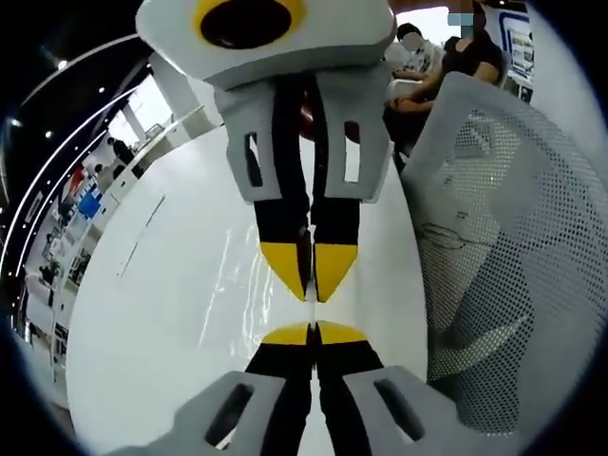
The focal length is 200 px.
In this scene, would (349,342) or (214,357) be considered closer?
(349,342)

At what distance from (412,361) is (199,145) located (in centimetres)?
87.5

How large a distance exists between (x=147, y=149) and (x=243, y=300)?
11.218 ft

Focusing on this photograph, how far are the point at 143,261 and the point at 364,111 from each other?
1.509 feet

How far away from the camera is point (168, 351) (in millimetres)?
182

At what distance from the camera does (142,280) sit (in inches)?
11.05

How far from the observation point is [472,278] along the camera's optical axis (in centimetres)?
13.9

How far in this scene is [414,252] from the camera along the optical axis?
0.190 metres

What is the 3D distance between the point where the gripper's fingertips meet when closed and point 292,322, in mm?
71

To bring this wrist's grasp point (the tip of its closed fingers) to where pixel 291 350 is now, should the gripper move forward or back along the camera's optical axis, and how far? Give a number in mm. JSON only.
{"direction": "back", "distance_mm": 49}

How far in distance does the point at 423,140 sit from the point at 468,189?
0.096 m

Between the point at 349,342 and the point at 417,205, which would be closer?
the point at 349,342

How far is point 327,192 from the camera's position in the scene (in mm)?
92

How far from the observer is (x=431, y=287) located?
189 millimetres

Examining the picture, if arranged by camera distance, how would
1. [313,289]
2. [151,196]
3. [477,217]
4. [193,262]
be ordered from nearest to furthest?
[313,289] < [477,217] < [193,262] < [151,196]

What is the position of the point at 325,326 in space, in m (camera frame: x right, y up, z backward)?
(0.008, -0.050, -0.096)

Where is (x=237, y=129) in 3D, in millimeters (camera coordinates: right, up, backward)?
(-36, 49, -86)

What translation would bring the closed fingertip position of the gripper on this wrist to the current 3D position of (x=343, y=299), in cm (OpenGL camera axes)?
(3.5, -1.7, -5.8)

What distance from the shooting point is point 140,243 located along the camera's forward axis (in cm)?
36.4

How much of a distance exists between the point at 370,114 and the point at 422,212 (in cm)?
20.3

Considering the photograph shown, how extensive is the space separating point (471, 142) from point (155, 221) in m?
0.618

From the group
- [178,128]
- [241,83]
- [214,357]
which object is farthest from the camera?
[178,128]

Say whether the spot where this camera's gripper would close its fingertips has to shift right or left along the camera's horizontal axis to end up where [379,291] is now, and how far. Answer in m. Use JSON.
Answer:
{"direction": "right", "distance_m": 0.069}

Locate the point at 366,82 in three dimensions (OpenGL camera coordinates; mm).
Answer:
(24, 62, -65)

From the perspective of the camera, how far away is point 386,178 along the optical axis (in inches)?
10.54

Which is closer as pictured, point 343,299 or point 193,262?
point 343,299

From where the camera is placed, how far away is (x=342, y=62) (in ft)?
0.195
